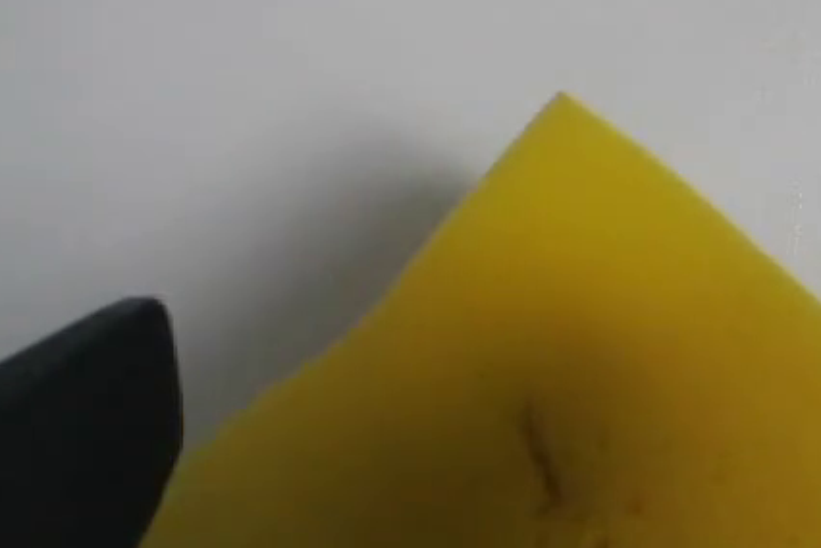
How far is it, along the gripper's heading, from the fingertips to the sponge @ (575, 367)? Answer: About 1.6in, forward only.
